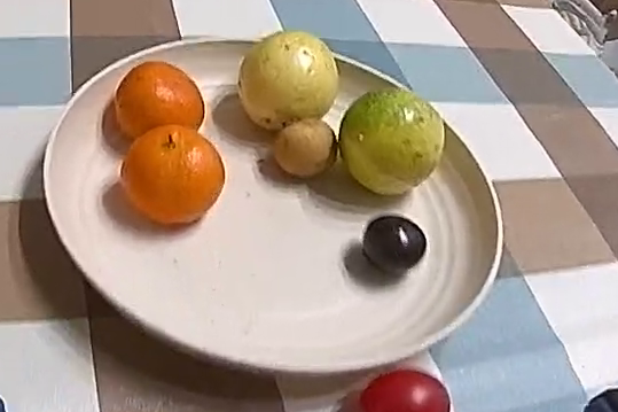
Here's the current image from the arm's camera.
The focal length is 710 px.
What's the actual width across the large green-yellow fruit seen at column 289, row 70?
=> roughly 54 millimetres
